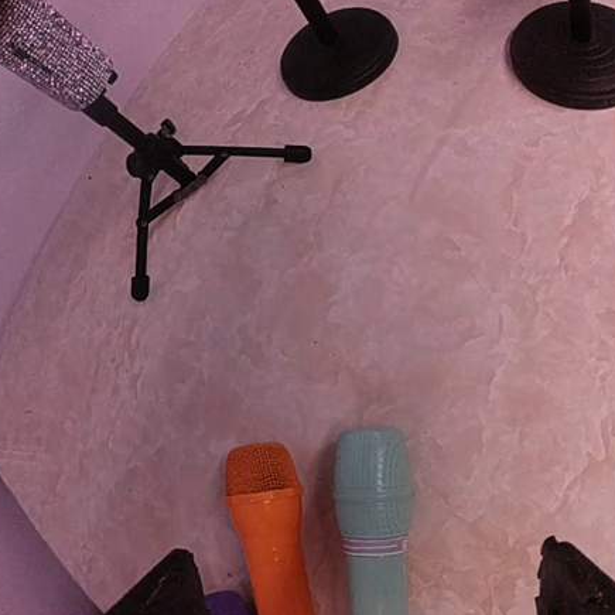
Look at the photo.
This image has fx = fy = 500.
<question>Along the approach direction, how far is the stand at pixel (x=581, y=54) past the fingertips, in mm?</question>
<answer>298 millimetres.</answer>
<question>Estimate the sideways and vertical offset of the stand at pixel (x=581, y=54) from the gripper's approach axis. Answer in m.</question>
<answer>0.159 metres right, 0.133 metres up.</answer>
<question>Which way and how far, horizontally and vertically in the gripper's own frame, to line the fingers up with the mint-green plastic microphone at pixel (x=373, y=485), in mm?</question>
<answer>4 millimetres right, 103 millimetres down.</answer>
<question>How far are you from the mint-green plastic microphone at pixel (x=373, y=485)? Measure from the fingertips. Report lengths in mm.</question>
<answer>168 millimetres.</answer>
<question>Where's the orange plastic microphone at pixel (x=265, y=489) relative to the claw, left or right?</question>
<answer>Left.</answer>
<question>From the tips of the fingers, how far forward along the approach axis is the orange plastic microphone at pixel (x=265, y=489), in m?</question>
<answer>0.142 metres.</answer>
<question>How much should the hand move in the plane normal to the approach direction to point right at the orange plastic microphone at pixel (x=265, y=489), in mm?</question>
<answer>58 millimetres left, 116 millimetres down.</answer>
